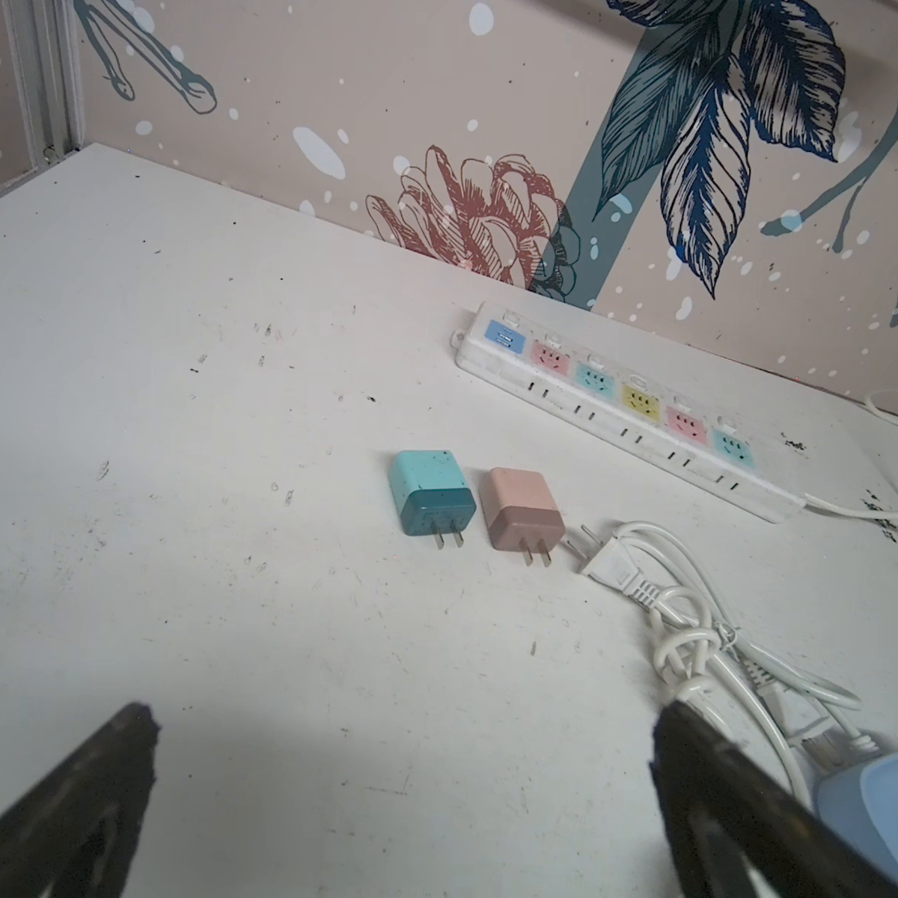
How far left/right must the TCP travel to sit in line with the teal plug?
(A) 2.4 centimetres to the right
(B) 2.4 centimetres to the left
A
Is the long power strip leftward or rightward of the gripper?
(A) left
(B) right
B
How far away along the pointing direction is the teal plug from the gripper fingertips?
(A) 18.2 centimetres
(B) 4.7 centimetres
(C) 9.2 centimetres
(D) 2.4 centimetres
A
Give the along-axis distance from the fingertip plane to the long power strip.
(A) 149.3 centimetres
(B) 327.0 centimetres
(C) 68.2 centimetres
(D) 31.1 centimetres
D
